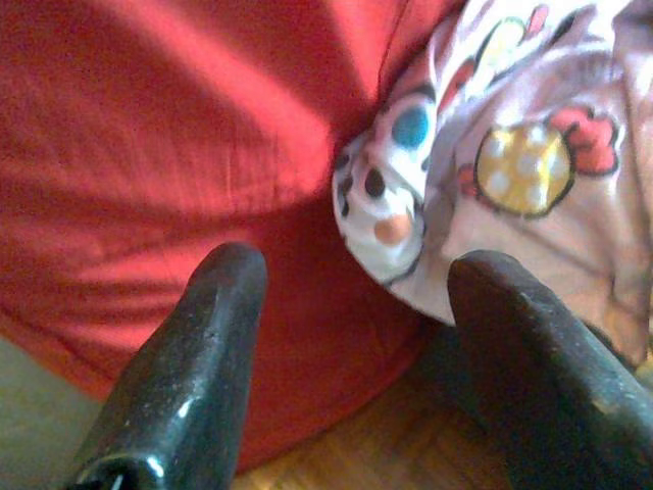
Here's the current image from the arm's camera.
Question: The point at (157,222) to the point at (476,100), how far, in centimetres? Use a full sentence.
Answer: The real-world distance between the point at (157,222) and the point at (476,100) is approximately 23.0 centimetres.

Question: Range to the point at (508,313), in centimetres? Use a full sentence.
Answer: The depth of the point at (508,313) is 7.4 centimetres.

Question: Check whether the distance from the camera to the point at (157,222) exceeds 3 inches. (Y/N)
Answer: Y

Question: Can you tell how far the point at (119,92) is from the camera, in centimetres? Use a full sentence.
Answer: Looking through the camera, the point at (119,92) is about 13.9 centimetres away.

